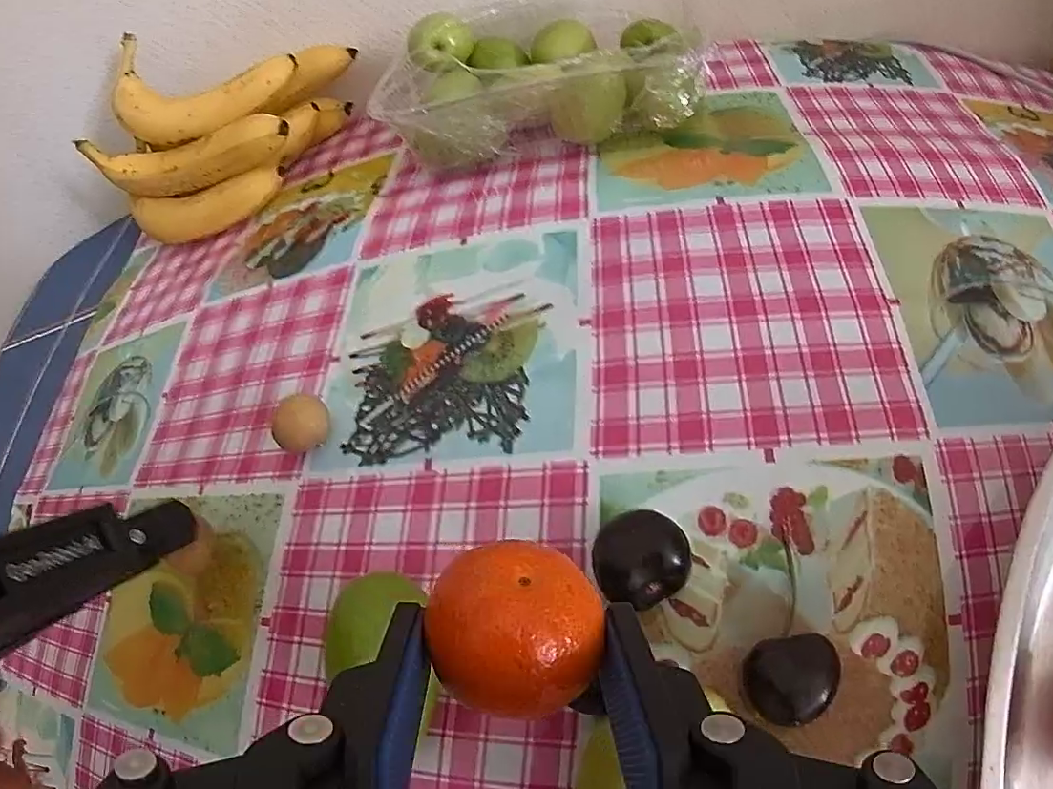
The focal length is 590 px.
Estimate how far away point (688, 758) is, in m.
0.074
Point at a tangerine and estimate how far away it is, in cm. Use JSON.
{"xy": [513, 616], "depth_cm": 10.5}
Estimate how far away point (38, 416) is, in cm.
37.2
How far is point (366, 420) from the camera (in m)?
0.244
